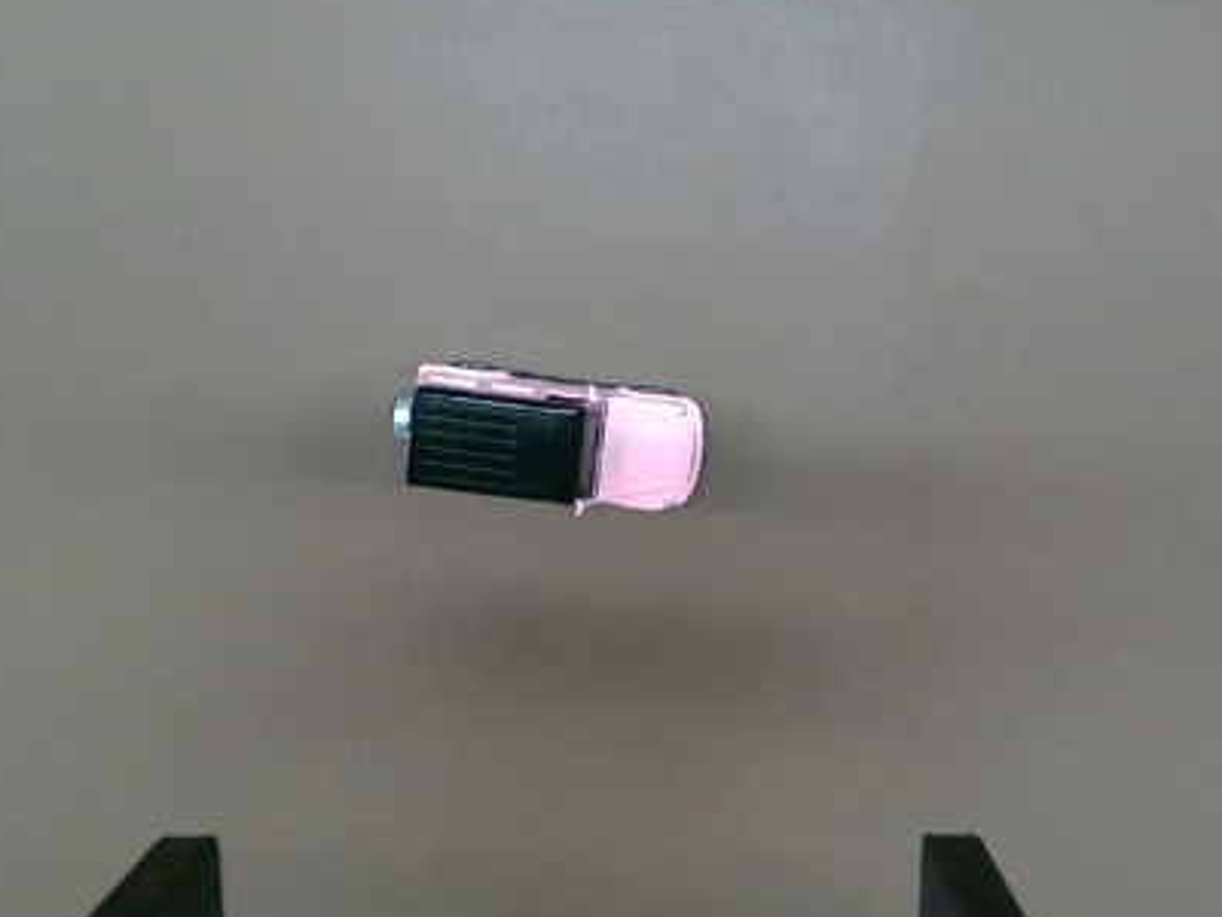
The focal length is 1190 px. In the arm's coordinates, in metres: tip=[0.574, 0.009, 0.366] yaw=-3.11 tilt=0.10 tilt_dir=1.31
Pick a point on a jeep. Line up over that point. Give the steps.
Jeep: at (557, 447)
Spot straight below the gripper: (646, 409)
Error right in the image ≈ -0.036 m
Error up in the image ≈ -0.012 m
Image right, in the arm's axes = (cos(yaw), sin(yaw)) = (cos(-3.11), sin(-3.11)) = (-1.000, -0.032)
Image up, in the arm's axes = (-sin(yaw), cos(yaw)) = (0.032, -1.000)
Move = error right × image right + error up × image up = -0.036 × (-1.000, -0.032) + (-0.012) × (0.032, -1.000) = (0.036, 0.013) m
New position = tip + move = (0.574, 0.009) + (0.036, 0.013) = (0.610, 0.022) m
Distance to move = √(0.036² + 0.013²) = 0.038 m
Lined up before moving (within 0.02 m)? 0.038 ≥ 0.02, so no
